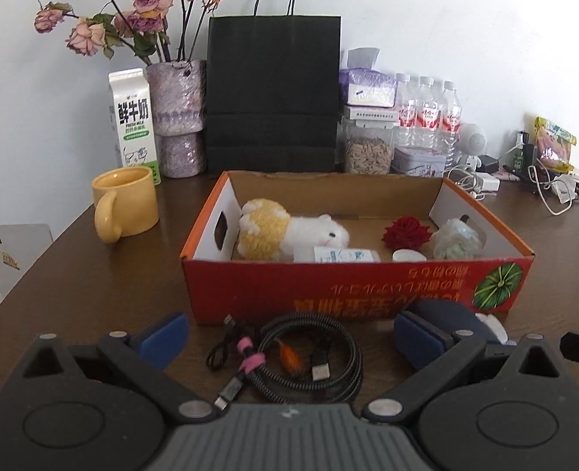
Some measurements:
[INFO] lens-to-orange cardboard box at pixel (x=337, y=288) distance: 25.7 cm
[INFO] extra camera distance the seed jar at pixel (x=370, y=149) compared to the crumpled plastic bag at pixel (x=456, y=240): 29.5 cm
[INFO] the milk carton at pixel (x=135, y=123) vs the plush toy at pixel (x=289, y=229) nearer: the plush toy
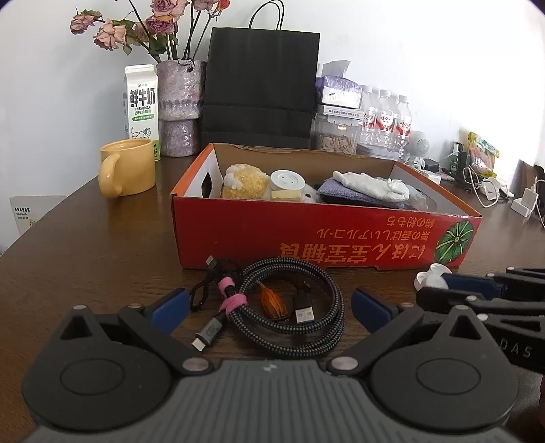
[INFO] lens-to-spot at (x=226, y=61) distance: 48.5 cm
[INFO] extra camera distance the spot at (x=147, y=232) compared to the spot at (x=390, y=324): 19.6 cm
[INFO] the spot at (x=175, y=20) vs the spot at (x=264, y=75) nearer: the spot at (x=175, y=20)
